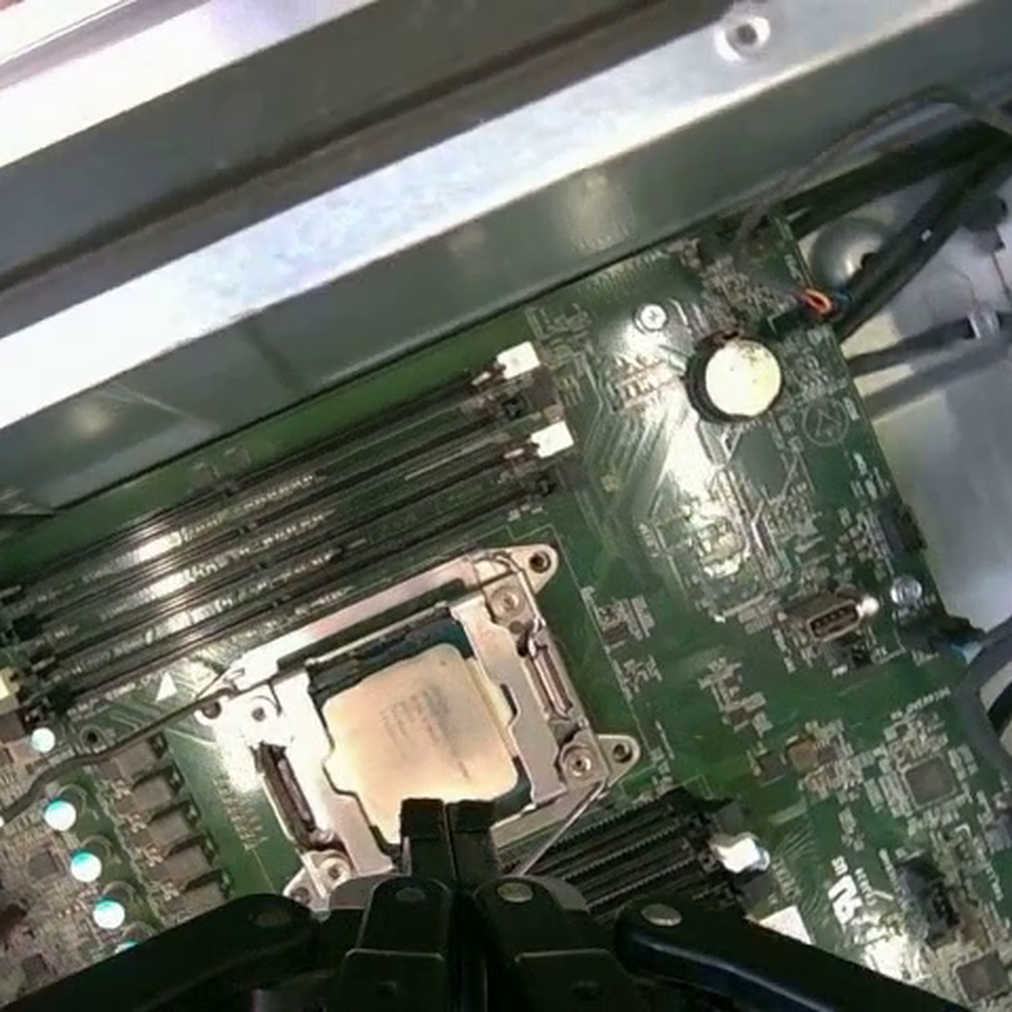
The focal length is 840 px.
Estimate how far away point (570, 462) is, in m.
0.219
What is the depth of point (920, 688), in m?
0.226
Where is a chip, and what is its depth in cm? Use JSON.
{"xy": [932, 781], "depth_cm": 22.7}
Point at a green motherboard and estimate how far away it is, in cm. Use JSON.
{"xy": [707, 538], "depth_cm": 22.2}
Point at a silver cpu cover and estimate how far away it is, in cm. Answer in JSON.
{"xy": [431, 690], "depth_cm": 21.3}
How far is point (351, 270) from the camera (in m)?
0.070
